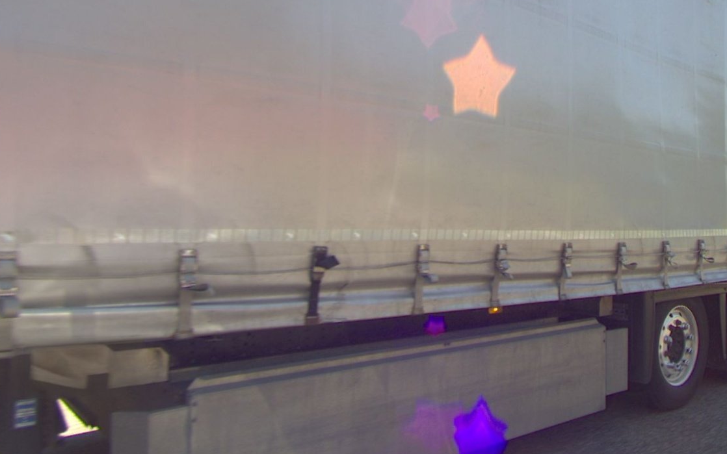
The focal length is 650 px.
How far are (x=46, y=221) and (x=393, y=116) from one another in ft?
4.86

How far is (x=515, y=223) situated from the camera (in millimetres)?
3325

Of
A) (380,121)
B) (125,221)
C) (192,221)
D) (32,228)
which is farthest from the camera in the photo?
(380,121)

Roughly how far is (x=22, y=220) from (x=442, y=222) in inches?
66.1

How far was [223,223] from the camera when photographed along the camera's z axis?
2456 millimetres

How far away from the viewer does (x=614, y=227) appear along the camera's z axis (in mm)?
3886

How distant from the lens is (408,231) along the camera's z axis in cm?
292

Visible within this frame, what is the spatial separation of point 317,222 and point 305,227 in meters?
0.06

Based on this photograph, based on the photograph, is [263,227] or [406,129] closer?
[263,227]

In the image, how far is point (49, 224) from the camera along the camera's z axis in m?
2.12

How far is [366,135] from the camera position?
3028mm

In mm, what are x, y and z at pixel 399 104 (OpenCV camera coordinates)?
(170, -543, 2951)

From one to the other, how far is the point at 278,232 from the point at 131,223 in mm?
563

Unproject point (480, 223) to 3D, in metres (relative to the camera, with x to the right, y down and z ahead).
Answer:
(0.59, -0.02, 3.17)

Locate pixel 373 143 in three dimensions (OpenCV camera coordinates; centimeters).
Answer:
(5, -38, 302)

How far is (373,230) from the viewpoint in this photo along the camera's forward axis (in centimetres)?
282

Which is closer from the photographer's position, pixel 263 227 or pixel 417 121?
pixel 263 227

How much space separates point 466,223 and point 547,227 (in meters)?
0.58

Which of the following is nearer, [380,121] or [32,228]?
[32,228]

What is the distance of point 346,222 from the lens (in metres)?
2.79

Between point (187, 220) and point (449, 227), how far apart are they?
1247mm

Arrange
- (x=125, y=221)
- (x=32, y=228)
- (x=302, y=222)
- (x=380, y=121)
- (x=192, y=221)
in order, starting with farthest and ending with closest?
(x=380, y=121) → (x=302, y=222) → (x=192, y=221) → (x=125, y=221) → (x=32, y=228)

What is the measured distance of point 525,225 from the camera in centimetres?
335
